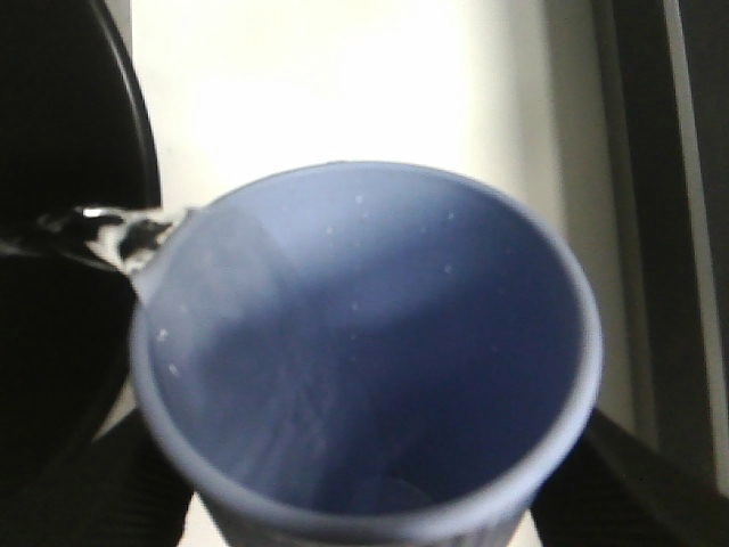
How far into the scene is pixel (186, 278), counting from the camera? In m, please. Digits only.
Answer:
0.106
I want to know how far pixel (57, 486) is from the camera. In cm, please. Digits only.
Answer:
8.0
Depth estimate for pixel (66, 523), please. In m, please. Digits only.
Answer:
0.073
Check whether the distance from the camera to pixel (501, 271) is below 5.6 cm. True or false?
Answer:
false
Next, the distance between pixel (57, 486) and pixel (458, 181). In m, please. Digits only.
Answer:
0.087
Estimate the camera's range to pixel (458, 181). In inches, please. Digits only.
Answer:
4.6
